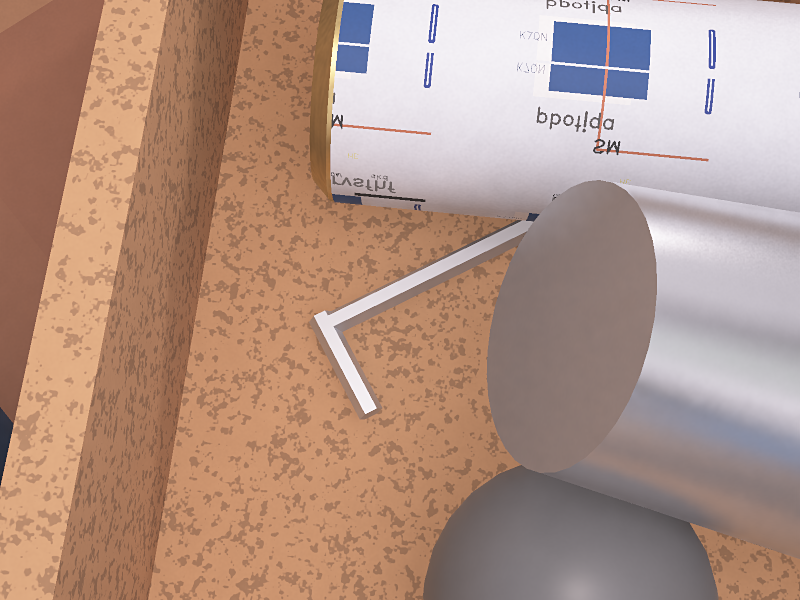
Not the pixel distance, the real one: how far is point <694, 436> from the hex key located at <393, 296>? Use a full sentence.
From point <694, 436> to the hex key located at <393, 296> it is 0.107 m.
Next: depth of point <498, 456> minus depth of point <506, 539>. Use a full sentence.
The range offset of point <498, 456> beyond point <506, 539> is 0.056 m.
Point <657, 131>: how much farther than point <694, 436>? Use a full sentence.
Point <657, 131> sits deeper in the scene than point <694, 436>, by 0.058 m.
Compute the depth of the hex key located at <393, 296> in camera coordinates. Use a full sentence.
From where the picture was taken, the hex key located at <393, 296> is about 0.274 m away.
